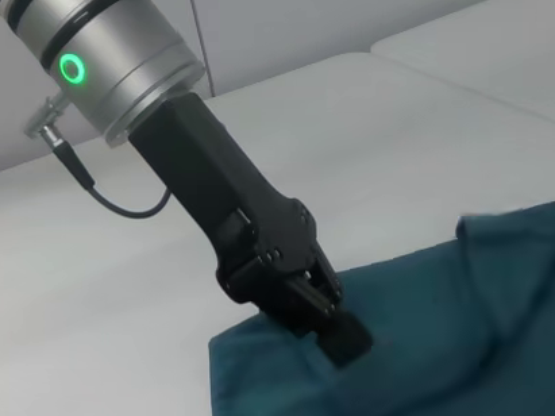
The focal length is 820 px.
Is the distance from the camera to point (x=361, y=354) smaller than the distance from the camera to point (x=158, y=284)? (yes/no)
Yes.
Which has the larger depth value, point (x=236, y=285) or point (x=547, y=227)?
Point (x=547, y=227).
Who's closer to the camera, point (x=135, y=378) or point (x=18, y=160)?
Point (x=135, y=378).
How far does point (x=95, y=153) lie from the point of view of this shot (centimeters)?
80.9 cm.
